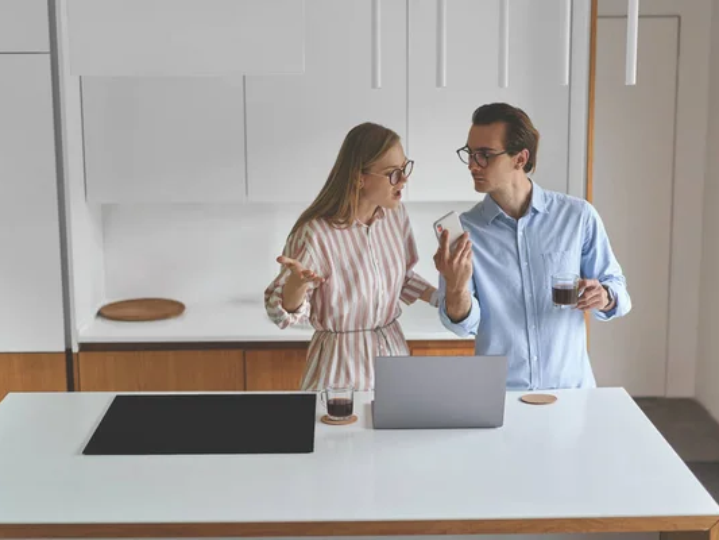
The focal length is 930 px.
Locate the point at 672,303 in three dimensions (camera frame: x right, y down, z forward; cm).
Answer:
(182, 19, 540)

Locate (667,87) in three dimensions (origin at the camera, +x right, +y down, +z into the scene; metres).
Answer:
(1.72, -1.02, 5.18)

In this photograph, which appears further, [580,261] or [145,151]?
[145,151]

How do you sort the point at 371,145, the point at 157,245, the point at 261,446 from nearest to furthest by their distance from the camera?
the point at 261,446 < the point at 371,145 < the point at 157,245

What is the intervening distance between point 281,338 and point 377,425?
1.61 meters

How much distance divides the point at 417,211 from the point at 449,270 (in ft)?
6.43

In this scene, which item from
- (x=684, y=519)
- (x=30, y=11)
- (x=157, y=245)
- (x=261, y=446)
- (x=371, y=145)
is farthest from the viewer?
(x=157, y=245)

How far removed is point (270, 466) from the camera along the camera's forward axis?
2.18 m

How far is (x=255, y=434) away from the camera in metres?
2.38

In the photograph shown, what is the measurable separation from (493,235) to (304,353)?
1.36 metres

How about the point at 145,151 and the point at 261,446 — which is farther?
the point at 145,151

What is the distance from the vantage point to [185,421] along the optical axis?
8.14 feet

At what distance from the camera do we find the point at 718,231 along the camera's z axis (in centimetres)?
502

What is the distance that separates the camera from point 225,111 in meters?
4.08

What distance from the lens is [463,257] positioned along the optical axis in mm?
2582

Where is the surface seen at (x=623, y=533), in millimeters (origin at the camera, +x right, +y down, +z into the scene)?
(630, 628, 2208)

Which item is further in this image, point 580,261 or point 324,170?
point 324,170

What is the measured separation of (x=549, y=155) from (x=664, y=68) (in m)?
1.40

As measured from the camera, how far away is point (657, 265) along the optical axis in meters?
5.36

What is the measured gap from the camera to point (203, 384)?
403 cm

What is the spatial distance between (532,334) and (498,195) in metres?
0.44

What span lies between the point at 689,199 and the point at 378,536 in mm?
3764

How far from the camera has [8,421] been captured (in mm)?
2522
